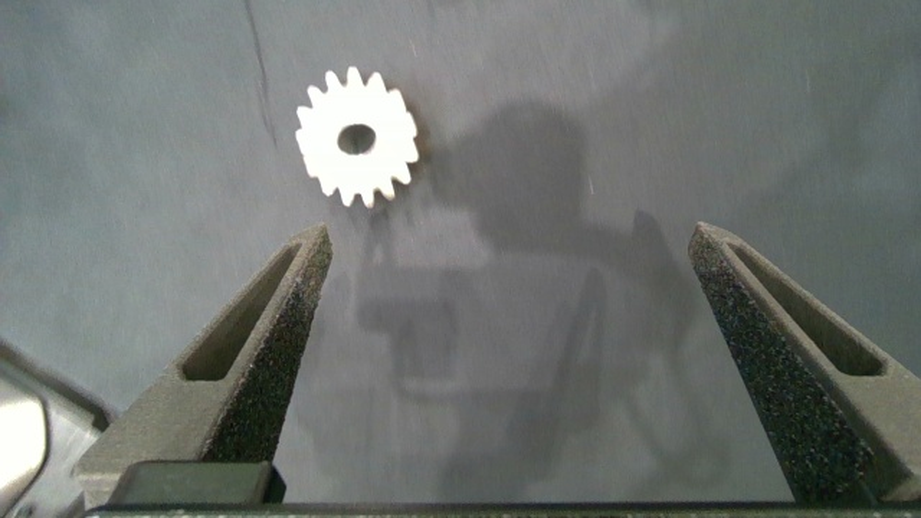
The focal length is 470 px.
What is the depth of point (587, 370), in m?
0.195
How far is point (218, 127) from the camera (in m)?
0.187
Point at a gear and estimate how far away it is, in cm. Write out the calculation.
Location: (356, 134)
Opposite edges: (303, 154), (412, 119)
Size in the image = sqrt((412 - 303)^2 + (154 - 119)^2) = 114 px
Actual size: about 4.1 cm
Depth = focal length * actual size / size in the image = 470 * 4.1 / 114 = 16.9 cm
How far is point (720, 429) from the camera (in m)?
0.195
